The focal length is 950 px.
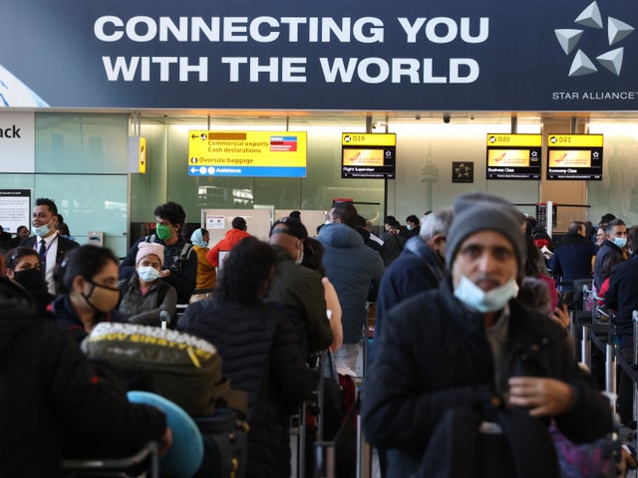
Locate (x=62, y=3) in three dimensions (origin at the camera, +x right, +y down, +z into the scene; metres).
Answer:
(-5.06, -4.64, 18.61)

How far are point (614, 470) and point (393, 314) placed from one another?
48.0 inches

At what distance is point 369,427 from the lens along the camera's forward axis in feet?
8.97

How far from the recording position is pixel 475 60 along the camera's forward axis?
17916mm

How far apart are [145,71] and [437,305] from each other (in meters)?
16.4

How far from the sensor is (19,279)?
5.90 metres

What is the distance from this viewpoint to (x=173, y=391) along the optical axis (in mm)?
3463

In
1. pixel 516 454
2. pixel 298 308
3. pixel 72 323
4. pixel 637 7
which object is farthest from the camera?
pixel 637 7

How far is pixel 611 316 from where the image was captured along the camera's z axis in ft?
33.5

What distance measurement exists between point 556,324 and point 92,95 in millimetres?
16453

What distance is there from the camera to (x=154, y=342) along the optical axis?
346 cm

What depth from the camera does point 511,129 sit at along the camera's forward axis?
19.2 metres

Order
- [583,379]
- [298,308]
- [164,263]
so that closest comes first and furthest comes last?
[583,379], [298,308], [164,263]

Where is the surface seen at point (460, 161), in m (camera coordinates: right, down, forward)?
(3.02, -1.65, 20.24)

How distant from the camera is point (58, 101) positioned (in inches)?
724

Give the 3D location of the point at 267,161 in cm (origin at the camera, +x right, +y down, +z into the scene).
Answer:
(-104, -156, 1911)

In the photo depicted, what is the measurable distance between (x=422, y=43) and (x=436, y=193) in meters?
3.62

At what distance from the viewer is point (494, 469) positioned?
2.57m

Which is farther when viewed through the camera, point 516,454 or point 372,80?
point 372,80

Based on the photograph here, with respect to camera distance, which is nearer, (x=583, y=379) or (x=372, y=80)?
(x=583, y=379)

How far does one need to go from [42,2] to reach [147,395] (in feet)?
55.2

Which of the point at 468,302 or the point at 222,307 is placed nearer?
the point at 468,302

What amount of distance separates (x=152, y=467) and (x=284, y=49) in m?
15.6
